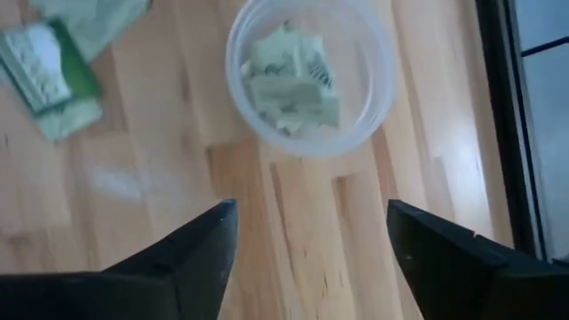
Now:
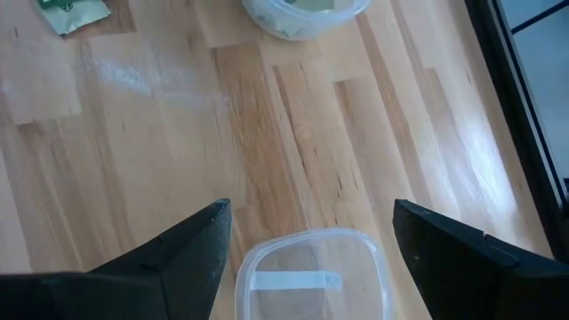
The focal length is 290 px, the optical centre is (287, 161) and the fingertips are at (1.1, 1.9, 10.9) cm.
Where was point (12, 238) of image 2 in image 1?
out of view
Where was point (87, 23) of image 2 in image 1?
[79, 128]
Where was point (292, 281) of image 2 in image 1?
out of view
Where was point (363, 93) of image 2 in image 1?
[361, 188]
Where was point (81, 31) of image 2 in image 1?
[72, 137]
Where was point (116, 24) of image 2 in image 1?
[108, 125]
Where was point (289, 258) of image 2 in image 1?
out of view
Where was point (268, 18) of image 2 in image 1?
[269, 114]
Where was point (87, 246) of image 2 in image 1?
out of view
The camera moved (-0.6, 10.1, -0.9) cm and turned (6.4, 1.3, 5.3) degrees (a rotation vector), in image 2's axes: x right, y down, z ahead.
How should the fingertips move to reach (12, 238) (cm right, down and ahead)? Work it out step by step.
Match in image 1: out of view, so can't triangulate
Depth by eye ≈ 16.1 cm
Right of the camera ≈ -15.5 cm
Down from the camera ≈ 4.4 cm
From the fingertips = (right, down, depth) - fingertips = (-15.5, 4.4, 16.1) - (1.1, 1.9, 10.9) = (-16.6, 2.5, 5.2) cm
Between the fingers? no
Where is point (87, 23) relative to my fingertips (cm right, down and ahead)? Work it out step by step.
Match in image 1: (79, 128)
Lens distortion: small
With the camera's turn undone = (79, 128) rotated by (-6.4, -1.3, -5.3) degrees = (69, 180)
Parallax in y = 180 - 23 = 157 px
Pixels from centre = 180 - 161 = 19 px
Depth = (focal length · move down - pixels from centre · move ahead) / parallax = (290 · 10.1 - 19 · (-0.9)) / 157 = (2929 - (-17.1)) / 157 = 2946.1 / 157 = 18.8 cm
Right of the camera ≈ -13.1 cm
Down from the camera ≈ -9.1 cm
From the fingertips = (right, down, depth) - fingertips = (-13.1, -9.1, 18.8) - (1.1, 1.9, 10.9) = (-14.2, -11.0, 7.9) cm
Between the fingers? no
